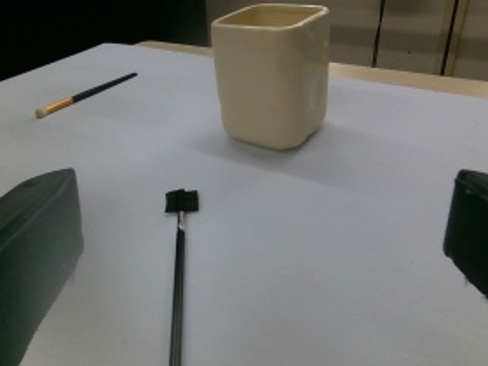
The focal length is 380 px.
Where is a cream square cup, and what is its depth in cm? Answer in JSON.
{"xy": [267, 39], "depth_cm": 28.4}
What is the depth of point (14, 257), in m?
0.063
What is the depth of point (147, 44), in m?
0.783
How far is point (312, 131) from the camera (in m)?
0.350
